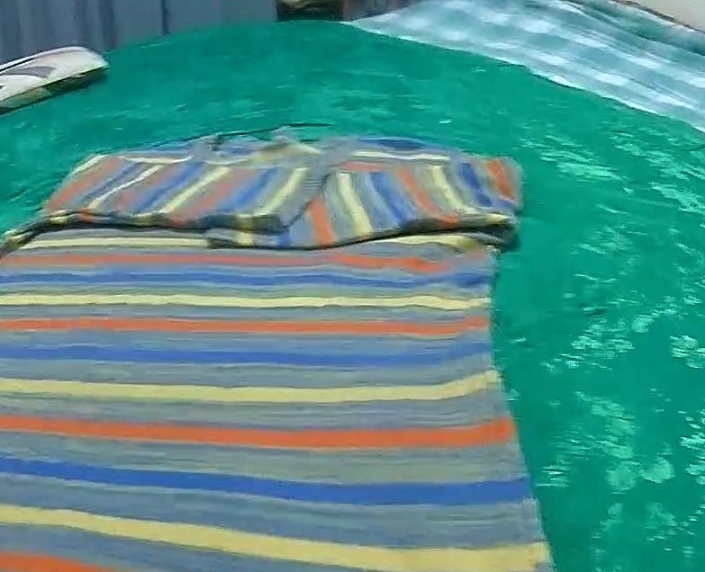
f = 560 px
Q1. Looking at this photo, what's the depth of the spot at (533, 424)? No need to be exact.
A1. 221 mm

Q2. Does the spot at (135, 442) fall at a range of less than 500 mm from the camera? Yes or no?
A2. Yes

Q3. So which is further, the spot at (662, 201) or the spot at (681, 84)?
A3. The spot at (681, 84)

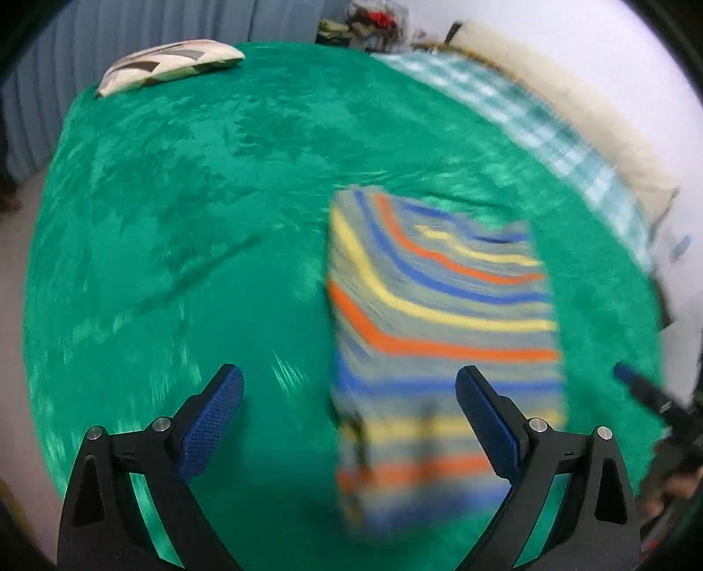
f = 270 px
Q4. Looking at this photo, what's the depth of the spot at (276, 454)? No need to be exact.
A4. 131 mm

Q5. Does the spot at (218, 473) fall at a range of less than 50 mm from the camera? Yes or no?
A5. No

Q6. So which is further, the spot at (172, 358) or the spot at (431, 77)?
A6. The spot at (431, 77)

